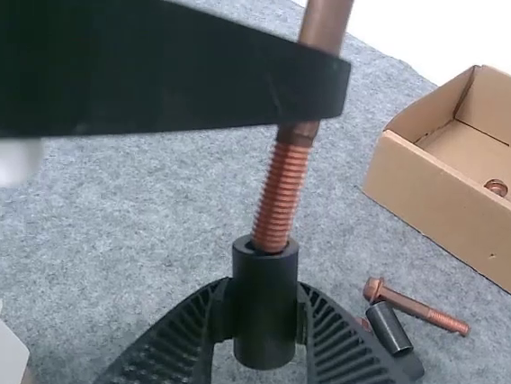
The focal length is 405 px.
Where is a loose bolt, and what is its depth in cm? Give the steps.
Pixel: (414, 308)
Edges: (364, 286), (467, 323)
Size in pixels = √((467 − 364)² + (323 − 286)²) = 109 px
Physical size ≈ 7.5 cm
Distance = focal length × physical size / size in pixels = 405 × 7.5 / 109 = 27.9 cm
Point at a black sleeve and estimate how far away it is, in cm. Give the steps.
Pixel: (263, 303)
Edges: (223, 301), (297, 303)
Size in pixels = √((297 − 223)² + (303 − 301)²) = 74 px
Physical size ≈ 2.2 cm
Distance = focal length × physical size / size in pixels = 405 × 2.2 / 74 = 12.0 cm
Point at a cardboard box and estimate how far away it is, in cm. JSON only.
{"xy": [459, 217], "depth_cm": 30.8}
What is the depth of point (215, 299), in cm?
11.3
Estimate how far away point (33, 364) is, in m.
0.236
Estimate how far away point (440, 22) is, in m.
0.496
